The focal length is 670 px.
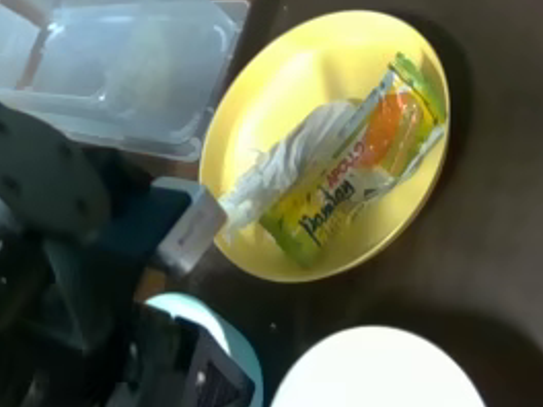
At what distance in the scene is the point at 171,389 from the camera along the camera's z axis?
294 millimetres

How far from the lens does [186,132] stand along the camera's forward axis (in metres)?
0.52

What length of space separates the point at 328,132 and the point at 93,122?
0.24 m

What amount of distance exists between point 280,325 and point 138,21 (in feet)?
0.75

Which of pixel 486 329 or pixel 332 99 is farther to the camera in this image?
pixel 332 99

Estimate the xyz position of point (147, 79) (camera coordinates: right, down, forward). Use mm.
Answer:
(-90, -89, 473)

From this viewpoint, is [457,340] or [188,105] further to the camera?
[188,105]

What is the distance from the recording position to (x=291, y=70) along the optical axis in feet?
1.56

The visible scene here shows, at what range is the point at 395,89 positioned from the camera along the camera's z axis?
0.40m

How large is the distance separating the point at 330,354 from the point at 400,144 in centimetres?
13.1

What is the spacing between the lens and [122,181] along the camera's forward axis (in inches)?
12.66

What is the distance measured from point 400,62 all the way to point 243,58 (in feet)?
0.51

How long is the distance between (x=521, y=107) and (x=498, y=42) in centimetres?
4.6

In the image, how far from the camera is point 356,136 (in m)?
0.41

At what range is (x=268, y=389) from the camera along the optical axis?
0.41 m

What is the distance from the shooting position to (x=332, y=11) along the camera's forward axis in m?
0.48

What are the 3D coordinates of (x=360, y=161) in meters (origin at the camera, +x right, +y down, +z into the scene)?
(0.052, -0.025, 0.409)

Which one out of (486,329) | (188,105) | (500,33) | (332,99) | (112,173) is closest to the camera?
(112,173)

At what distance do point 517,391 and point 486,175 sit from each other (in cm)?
11.5

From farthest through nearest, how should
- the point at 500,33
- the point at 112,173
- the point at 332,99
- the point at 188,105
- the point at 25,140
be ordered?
the point at 188,105 → the point at 332,99 → the point at 500,33 → the point at 112,173 → the point at 25,140

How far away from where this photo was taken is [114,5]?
0.62m

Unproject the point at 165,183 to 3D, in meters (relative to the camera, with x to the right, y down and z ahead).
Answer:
(-0.052, -0.009, 0.324)

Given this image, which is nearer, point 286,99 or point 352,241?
point 352,241
